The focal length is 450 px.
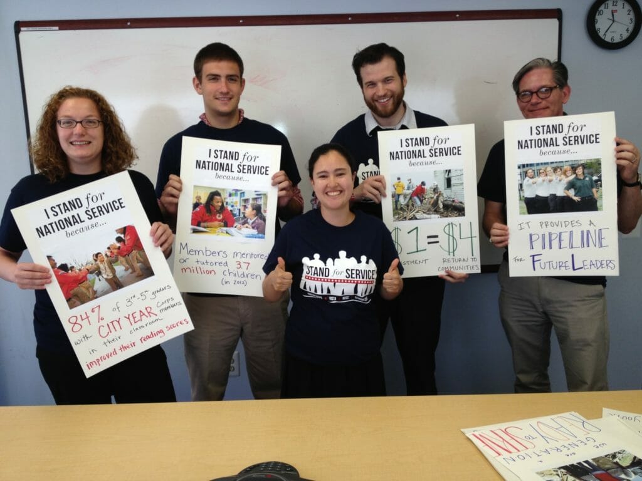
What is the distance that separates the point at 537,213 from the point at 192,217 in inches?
54.6

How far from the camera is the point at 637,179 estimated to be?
69.7 inches

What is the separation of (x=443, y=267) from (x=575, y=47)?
1591 mm

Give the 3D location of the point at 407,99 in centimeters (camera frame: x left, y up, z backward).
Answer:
(-48, 78, -249)

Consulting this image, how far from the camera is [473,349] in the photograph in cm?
270

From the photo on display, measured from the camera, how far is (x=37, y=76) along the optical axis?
2.40m

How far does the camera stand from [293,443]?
110 centimetres

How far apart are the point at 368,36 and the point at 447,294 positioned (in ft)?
5.02

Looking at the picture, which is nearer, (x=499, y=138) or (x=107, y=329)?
(x=107, y=329)

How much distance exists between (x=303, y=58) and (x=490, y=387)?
2216mm

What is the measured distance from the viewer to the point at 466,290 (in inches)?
104

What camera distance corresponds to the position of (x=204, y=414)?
4.05ft

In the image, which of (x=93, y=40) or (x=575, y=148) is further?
(x=93, y=40)

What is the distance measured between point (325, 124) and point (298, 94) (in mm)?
221

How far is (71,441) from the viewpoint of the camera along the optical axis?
1127 millimetres

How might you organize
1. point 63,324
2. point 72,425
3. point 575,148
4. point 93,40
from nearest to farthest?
1. point 72,425
2. point 63,324
3. point 575,148
4. point 93,40

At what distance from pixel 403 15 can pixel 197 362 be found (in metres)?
2.07

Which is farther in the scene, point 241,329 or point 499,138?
point 499,138

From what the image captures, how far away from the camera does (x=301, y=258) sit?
1.67m

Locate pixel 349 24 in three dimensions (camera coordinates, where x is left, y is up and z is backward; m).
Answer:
(-0.15, 1.16, -2.41)

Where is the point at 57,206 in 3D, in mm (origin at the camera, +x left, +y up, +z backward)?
(865, 110, -1472)

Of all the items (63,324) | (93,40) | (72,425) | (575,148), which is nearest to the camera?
(72,425)

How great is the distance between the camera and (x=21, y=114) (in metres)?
2.45
